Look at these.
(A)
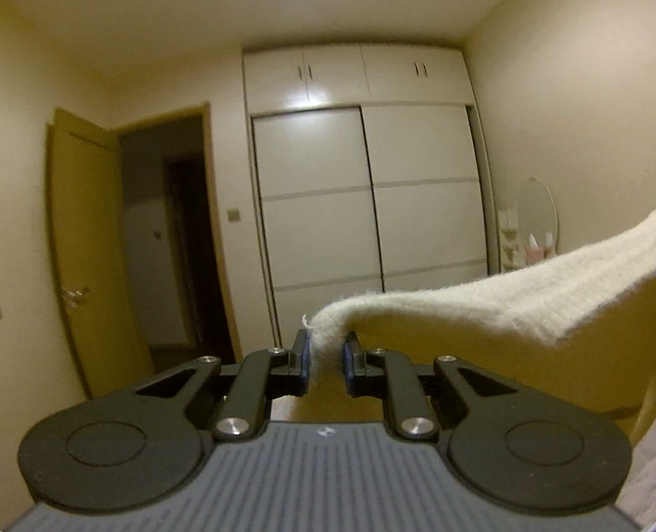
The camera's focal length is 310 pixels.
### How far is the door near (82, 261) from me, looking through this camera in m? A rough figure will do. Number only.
1.4

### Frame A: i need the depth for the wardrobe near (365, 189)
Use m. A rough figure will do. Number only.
2.0

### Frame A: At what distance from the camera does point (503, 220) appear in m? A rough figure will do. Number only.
1.9

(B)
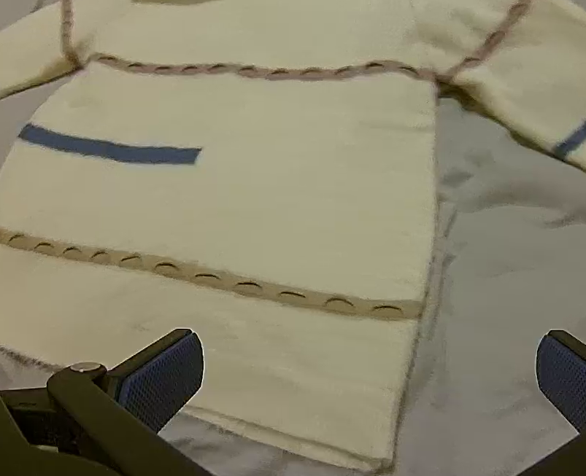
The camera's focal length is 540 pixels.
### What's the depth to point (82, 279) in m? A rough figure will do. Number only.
0.5

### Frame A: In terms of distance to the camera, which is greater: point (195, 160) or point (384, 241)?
point (195, 160)

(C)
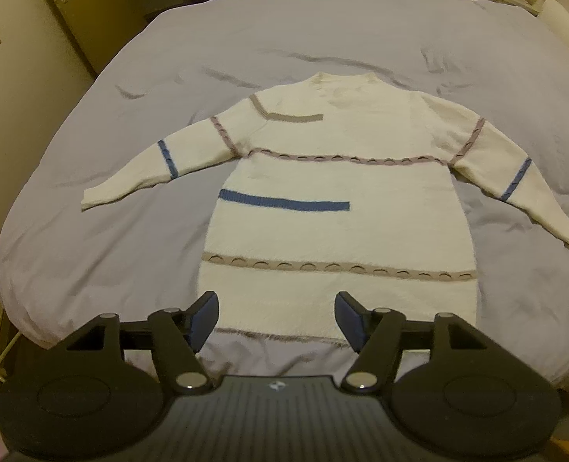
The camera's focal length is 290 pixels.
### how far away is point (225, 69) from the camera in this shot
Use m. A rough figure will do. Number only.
0.7

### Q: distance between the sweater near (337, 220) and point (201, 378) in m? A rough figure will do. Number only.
0.4

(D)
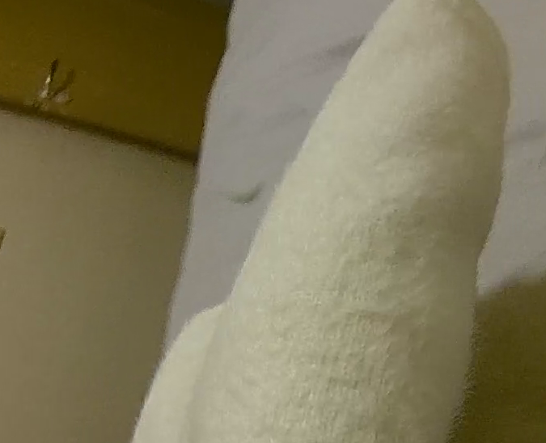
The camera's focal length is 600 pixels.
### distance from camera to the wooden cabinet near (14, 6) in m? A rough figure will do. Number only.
1.9

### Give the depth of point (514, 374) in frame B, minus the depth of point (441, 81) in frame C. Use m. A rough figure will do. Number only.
-0.2

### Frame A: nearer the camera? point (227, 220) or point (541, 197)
point (541, 197)

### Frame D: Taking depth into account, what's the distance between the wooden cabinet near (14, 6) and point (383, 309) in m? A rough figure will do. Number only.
2.2

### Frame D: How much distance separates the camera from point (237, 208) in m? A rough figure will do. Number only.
0.8

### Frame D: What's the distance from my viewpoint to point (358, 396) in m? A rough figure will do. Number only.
0.1

